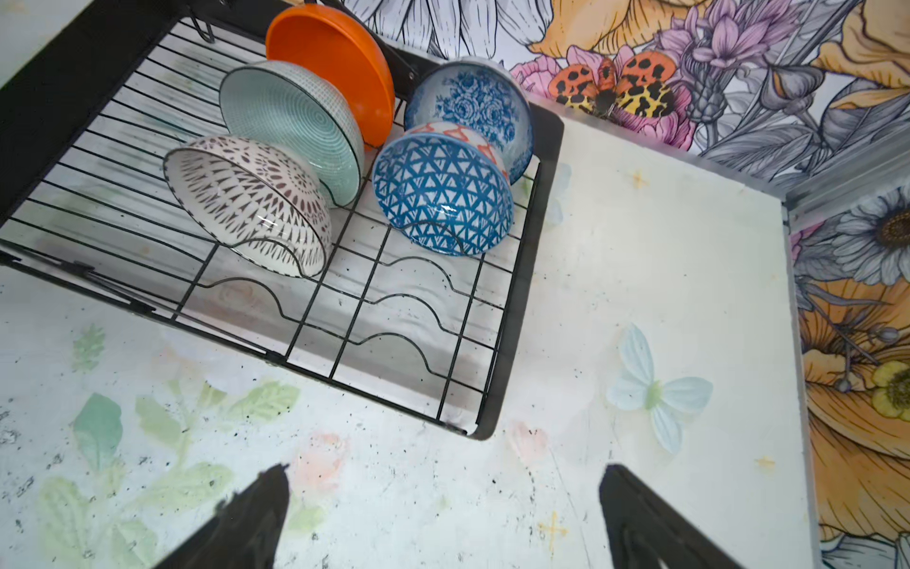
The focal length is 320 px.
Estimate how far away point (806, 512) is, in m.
0.30
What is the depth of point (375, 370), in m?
0.28
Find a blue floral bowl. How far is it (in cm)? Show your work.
Pixel: (441, 184)
Edge pixels: (426, 125), (458, 255)
Span in pixels = √((458 − 426)² + (255 − 125)²) = 134 px
Real span ≈ 11.5 cm
Depth = focal length × real span / span in pixels = 320 × 11.5 / 134 = 27.5 cm
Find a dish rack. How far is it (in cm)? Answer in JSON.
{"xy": [403, 326], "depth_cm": 28.6}
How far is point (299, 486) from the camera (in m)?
0.25
